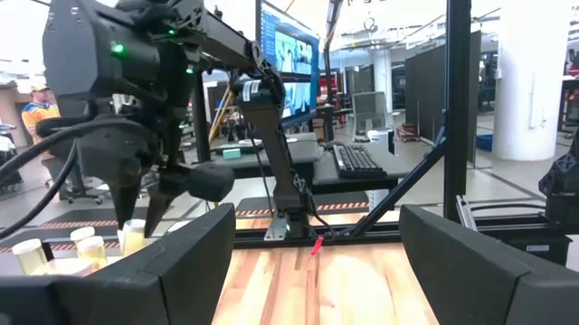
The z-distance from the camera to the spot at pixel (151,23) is 27 centimeters.
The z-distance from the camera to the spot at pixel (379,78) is 495 centimeters.
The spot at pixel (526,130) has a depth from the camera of 361 centimeters.
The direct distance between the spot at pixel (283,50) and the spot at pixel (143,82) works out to 84 centimeters.
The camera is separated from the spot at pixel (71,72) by 22 centimeters.
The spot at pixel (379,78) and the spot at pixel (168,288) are 533 centimeters apart.
